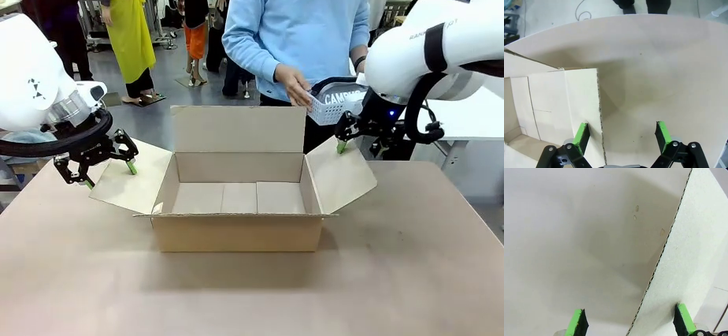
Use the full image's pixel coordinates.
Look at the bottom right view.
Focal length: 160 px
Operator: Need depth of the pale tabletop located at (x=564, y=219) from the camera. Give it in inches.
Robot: 9.0 in.
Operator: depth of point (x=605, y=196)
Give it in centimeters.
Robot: 23.4 cm.
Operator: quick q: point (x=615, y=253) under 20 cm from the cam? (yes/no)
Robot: No.
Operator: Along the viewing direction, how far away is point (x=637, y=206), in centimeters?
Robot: 24.7 cm.
